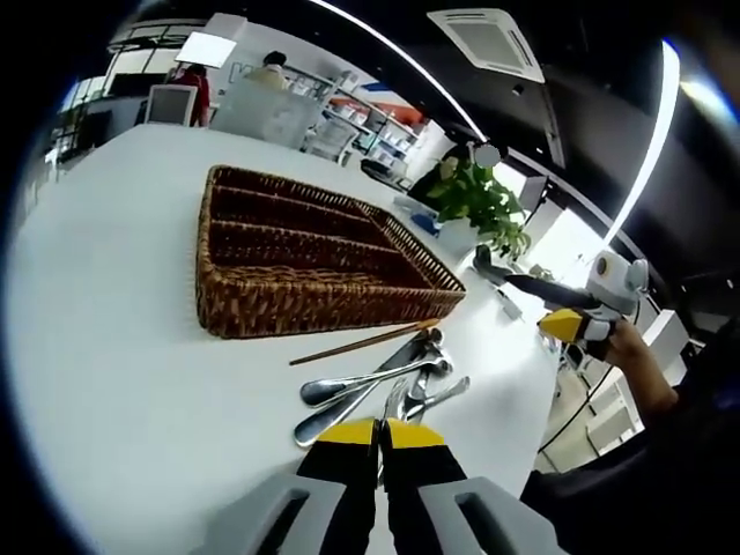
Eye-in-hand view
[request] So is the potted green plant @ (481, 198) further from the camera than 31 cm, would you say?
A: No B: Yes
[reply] B
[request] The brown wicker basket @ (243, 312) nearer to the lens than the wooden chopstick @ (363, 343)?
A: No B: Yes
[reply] B
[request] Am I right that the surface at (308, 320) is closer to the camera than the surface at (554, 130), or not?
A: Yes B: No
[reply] A
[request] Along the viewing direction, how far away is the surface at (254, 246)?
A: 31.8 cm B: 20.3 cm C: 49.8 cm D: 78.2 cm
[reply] B
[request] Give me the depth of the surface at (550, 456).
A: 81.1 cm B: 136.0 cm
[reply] B
